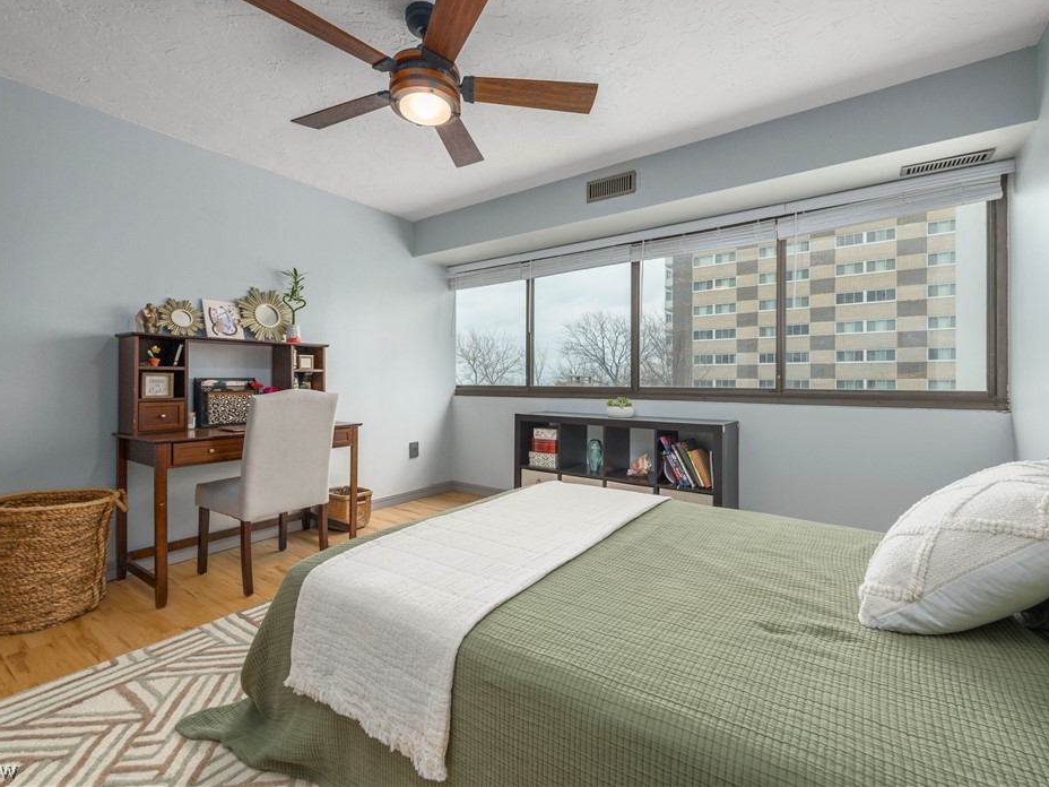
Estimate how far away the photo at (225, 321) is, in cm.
288.5
